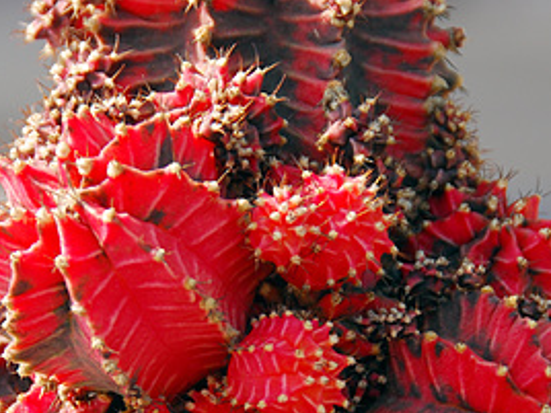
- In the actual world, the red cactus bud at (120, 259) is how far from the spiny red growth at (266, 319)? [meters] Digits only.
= 0.018
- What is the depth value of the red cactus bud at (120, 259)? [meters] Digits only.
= 0.184
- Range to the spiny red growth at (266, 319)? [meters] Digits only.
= 0.195
